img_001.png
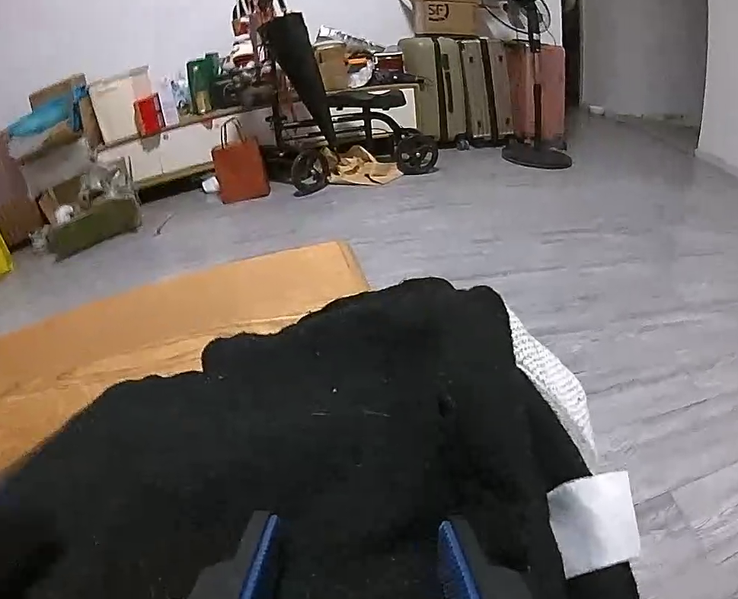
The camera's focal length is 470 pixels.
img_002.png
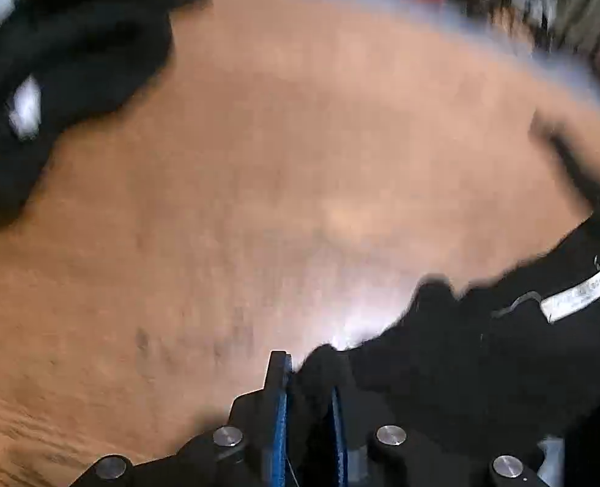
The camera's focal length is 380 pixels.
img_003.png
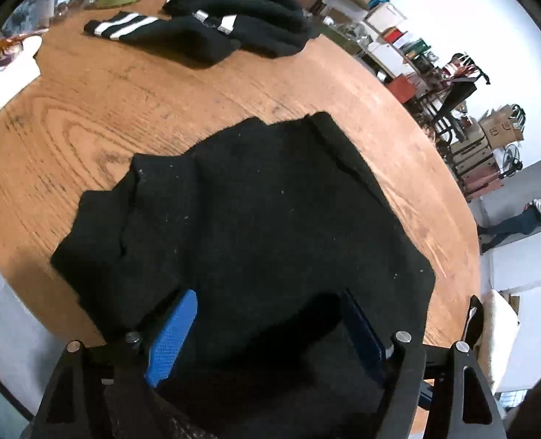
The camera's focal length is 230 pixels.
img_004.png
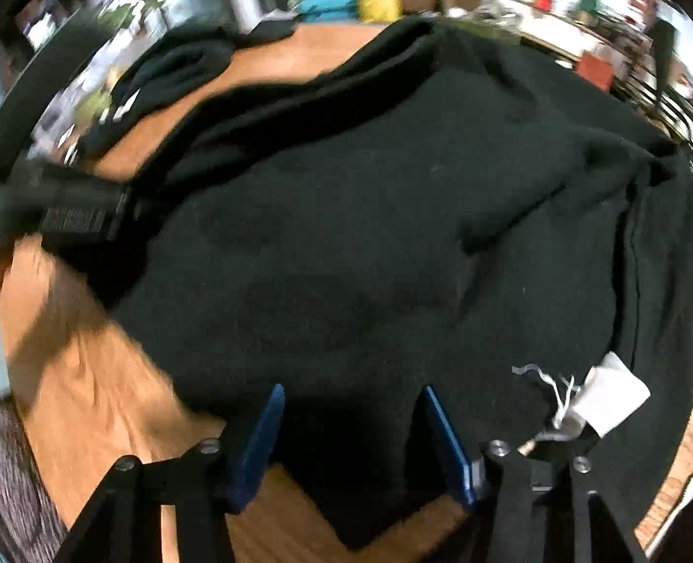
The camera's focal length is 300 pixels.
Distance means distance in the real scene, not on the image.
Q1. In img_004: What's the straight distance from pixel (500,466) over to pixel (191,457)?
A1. roughly 8 cm

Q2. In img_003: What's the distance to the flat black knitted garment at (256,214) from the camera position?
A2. roughly 14 cm

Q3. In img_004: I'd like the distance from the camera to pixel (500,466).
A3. roughly 6 cm

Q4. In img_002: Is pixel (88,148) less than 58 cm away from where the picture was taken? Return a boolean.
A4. true

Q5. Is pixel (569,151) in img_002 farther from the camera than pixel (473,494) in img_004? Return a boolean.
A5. true

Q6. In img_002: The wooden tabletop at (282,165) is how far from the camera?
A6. roughly 27 cm

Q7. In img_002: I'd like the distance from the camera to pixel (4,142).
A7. roughly 20 cm

